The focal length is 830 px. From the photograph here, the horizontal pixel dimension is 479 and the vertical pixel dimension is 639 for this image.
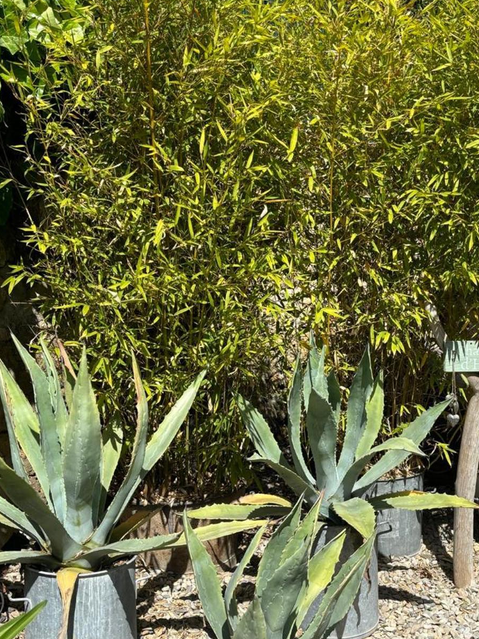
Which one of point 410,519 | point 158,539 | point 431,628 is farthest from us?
point 410,519

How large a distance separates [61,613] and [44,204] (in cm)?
138

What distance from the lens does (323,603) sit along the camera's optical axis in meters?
1.99

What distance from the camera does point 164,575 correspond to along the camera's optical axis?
313cm

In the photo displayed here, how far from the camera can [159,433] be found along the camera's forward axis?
2557mm

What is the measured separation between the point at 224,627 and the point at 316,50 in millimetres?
1846

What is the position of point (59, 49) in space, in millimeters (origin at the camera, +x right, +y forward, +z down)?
(-593, 2789, -891)

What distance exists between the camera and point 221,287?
2.77m

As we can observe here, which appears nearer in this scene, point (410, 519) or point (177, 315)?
point (177, 315)

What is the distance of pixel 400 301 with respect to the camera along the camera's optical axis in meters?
2.87

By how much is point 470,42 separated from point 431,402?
158 cm

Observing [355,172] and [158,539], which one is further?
[355,172]

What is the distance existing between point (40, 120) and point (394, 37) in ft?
4.03

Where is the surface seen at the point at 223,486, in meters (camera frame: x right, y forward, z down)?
(-0.06, 3.25, 0.66)

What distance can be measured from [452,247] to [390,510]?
106cm

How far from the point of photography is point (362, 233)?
2895mm

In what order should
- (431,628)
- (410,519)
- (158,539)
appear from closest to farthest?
(158,539)
(431,628)
(410,519)

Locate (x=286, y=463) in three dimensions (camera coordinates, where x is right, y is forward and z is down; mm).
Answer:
(205, 3561, 622)

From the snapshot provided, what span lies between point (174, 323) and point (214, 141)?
0.64 meters

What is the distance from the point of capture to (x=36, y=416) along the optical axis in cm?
267

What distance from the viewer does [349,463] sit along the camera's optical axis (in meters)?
2.67

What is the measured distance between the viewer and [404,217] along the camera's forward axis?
295 centimetres

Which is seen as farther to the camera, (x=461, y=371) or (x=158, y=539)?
(x=461, y=371)
